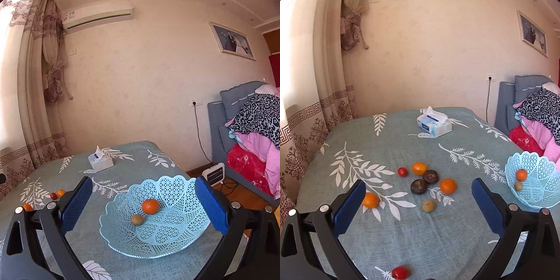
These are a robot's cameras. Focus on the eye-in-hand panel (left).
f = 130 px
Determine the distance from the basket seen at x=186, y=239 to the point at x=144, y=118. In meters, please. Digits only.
1.338
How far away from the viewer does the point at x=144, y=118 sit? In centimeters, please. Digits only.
143.9
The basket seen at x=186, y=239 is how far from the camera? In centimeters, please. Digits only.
16.1
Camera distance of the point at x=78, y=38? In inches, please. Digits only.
43.5
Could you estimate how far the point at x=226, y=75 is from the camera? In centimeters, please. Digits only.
149.6
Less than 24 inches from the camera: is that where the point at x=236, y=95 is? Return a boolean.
false
